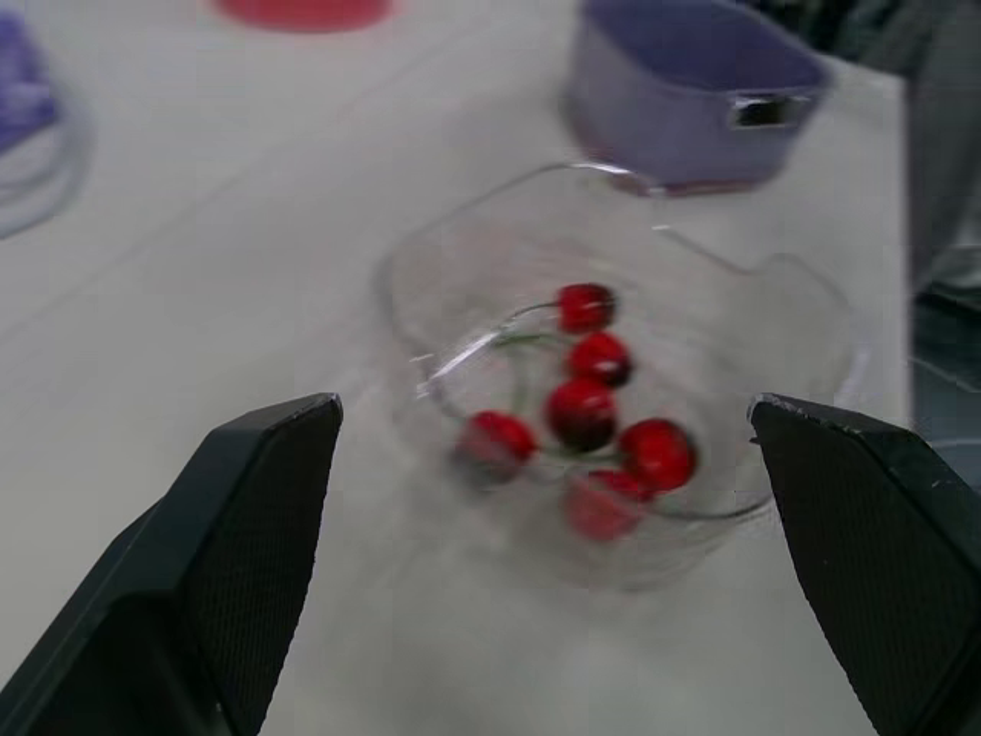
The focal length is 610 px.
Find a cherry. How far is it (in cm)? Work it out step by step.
Location: (580, 410)
Edges: (580, 379), (580, 451)
Span in the image = 451 - 379 = 72 px
Real span ≈ 3.1 cm
Distance = focal length × real span / span in the image = 610 × 3.1 / 72 = 26.3 cm
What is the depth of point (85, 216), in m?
0.318
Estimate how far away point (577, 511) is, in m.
0.230
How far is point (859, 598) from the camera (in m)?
0.072
